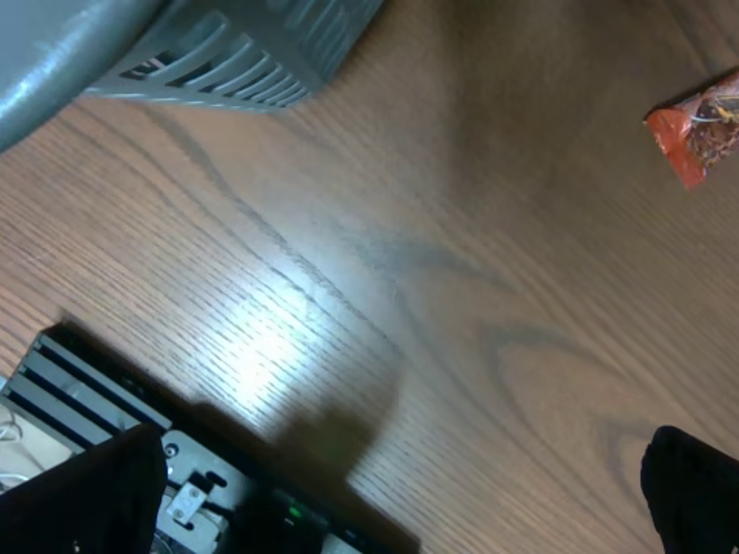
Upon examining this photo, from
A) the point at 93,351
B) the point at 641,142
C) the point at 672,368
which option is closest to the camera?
the point at 641,142

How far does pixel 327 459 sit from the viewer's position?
1.177ft

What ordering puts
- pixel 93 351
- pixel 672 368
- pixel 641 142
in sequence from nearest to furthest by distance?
pixel 641 142
pixel 672 368
pixel 93 351

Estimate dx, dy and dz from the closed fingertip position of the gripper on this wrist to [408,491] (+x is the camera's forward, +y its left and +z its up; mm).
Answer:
(263, -23, -121)

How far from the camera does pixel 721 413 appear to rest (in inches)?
13.03

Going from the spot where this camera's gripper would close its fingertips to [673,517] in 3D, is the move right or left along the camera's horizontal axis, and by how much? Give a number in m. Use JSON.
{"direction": "right", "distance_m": 0.047}

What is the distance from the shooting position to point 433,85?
1.020 feet

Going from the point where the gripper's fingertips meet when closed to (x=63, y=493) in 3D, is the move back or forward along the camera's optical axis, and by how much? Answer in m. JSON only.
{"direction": "back", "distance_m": 0.023}

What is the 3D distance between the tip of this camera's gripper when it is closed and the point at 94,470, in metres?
0.050

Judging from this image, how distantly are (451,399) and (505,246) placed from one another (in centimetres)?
11.1

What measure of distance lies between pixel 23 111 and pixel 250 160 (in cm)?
25.1

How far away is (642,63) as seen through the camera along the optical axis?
0.979 feet

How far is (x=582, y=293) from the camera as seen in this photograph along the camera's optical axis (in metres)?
0.325

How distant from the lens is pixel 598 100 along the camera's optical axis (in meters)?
0.304

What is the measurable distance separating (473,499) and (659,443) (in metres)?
0.300

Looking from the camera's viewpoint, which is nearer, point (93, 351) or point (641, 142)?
point (641, 142)

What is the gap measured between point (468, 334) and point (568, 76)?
0.582 feet

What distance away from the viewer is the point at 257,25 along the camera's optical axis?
0.463 feet

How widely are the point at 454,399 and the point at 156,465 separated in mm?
271

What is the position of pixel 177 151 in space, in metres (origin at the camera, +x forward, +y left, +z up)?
(0.331, 0.123, 0.081)

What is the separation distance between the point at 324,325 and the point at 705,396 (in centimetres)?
26.9

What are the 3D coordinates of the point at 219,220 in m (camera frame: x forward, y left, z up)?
(0.336, 0.098, 0.037)

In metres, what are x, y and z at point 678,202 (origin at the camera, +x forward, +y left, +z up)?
(0.310, -0.201, 0.049)

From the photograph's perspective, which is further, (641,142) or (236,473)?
(236,473)

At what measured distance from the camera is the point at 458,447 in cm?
35.0

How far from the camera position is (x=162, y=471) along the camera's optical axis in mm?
100

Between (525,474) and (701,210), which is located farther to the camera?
(525,474)
